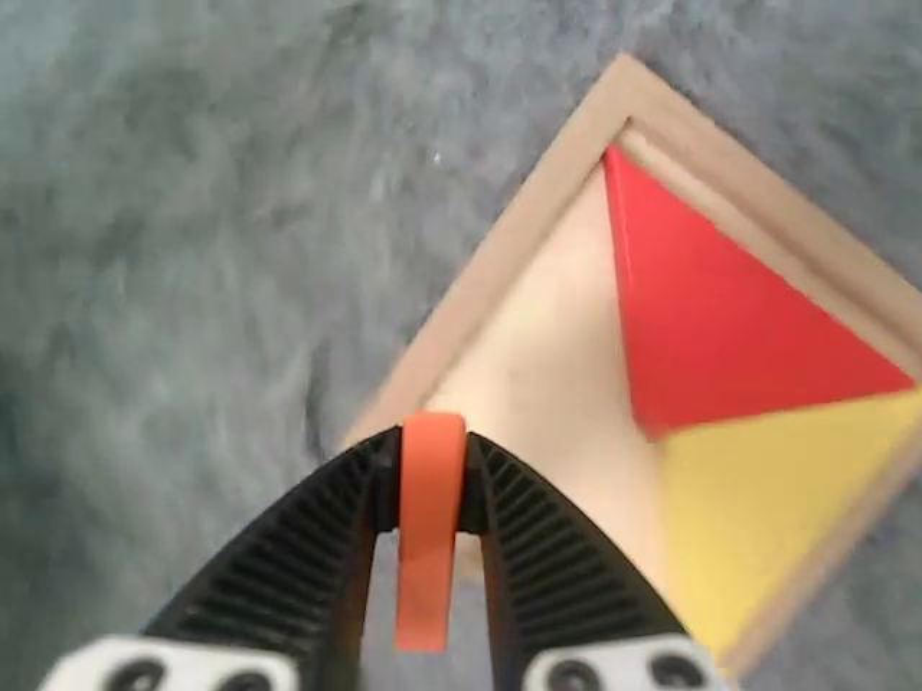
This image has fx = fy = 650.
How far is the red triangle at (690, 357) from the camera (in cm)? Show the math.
Physical size: about 4.7 cm
Edges: (641, 421), (763, 264)
Size in the image = sqrt((763 - 641)^2 + (421 - 264)^2) = 199 px
Depth = focal length * physical size / size in the image = 650 * 4.7 / 199 = 15.4 cm
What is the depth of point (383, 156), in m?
0.159
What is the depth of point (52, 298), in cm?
16.3
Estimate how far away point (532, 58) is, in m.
0.156
